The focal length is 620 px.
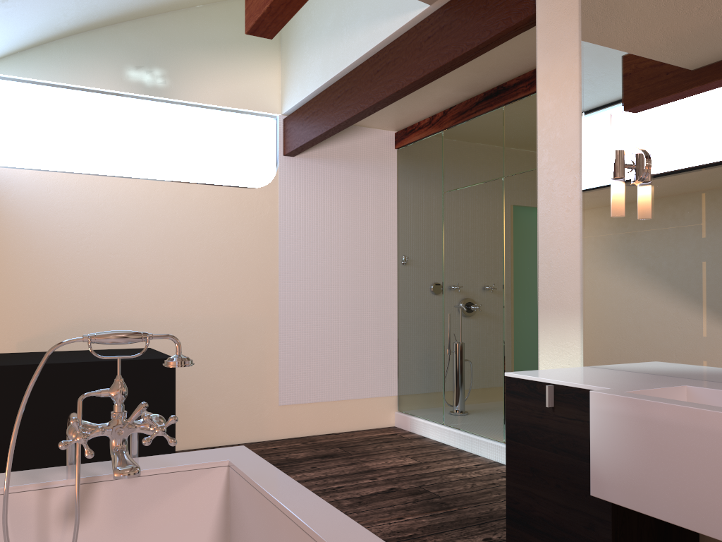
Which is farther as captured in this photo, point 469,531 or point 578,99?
point 469,531

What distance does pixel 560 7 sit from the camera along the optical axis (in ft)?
7.67

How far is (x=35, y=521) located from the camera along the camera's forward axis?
1.46 meters

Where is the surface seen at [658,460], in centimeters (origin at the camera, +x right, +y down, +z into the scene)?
(68, 38, 143)

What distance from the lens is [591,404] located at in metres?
1.60

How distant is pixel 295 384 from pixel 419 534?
217cm

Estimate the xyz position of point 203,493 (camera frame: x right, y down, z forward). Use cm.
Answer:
(-41, 52, 164)

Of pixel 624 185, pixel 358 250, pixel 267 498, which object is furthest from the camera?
pixel 358 250

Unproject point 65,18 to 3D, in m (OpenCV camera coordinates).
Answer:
(-1.85, -1.73, 3.91)

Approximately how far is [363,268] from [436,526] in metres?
2.57

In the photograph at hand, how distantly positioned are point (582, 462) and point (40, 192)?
3.75 meters

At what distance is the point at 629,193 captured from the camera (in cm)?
202

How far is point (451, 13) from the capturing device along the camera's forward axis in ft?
9.73

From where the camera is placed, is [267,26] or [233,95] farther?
[233,95]

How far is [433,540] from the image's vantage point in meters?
2.84

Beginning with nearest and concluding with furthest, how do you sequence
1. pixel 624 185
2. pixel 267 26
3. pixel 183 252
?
1. pixel 624 185
2. pixel 267 26
3. pixel 183 252

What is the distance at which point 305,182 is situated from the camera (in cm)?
495

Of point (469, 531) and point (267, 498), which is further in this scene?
point (469, 531)

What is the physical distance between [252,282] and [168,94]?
1.47m

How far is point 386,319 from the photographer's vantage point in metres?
5.27

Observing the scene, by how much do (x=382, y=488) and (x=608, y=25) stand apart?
2613 mm

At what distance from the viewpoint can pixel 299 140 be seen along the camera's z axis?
459 centimetres

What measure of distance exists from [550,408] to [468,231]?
9.04 feet
